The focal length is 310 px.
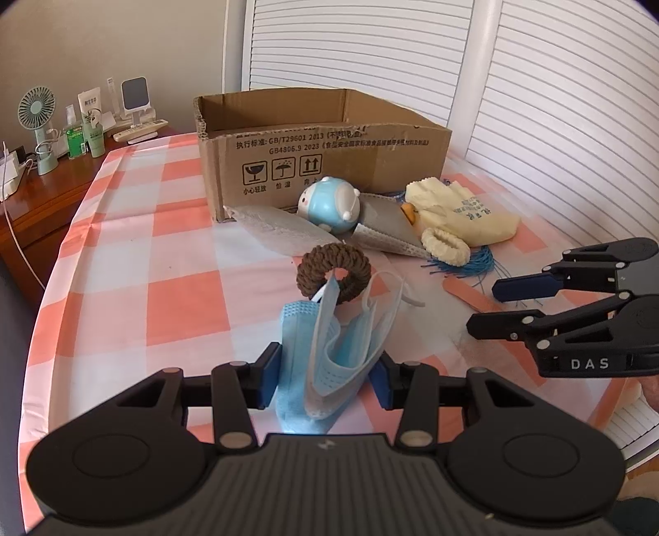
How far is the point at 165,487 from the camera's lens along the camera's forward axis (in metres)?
0.039

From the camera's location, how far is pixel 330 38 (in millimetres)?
580

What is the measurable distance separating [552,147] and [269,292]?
1.574ft

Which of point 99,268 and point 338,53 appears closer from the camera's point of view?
point 99,268

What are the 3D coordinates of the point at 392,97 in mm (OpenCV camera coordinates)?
(140, -377, 565)

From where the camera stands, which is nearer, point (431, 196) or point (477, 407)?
point (477, 407)

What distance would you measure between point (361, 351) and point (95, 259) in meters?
0.222

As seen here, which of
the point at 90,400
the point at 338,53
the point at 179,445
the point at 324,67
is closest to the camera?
the point at 179,445

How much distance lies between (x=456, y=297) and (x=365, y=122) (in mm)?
333

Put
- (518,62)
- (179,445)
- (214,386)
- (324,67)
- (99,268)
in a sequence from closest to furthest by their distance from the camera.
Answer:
1. (179,445)
2. (214,386)
3. (99,268)
4. (518,62)
5. (324,67)

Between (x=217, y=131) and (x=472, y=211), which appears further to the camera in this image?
(x=217, y=131)

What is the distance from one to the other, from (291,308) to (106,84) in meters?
0.918

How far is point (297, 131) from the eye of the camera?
0.716ft

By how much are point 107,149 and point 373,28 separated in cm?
64.1

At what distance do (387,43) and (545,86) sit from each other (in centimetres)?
33.8

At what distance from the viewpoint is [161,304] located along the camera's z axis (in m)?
0.181

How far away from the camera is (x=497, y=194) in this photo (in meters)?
0.356

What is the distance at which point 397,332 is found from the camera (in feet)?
0.599

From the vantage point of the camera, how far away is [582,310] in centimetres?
11.5

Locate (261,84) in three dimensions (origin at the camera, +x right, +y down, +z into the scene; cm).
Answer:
(-20.4, -60.1, 81.8)

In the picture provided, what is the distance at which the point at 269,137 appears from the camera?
212mm

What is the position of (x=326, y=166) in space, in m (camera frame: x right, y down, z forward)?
(0.000, -0.093, 0.252)

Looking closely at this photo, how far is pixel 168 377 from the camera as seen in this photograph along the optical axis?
8.0 cm
